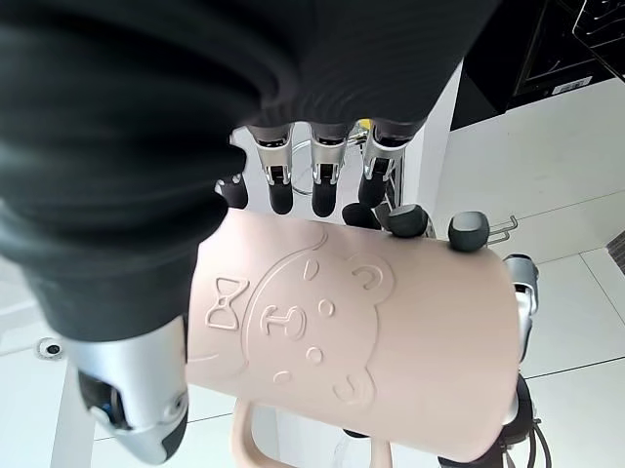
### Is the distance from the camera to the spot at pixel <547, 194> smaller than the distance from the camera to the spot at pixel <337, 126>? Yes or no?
no

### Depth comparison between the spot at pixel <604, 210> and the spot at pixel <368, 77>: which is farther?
spot at pixel <604, 210>

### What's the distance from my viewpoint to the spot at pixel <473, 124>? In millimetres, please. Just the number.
490

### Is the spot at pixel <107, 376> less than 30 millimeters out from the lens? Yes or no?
no

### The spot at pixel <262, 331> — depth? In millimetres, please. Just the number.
111

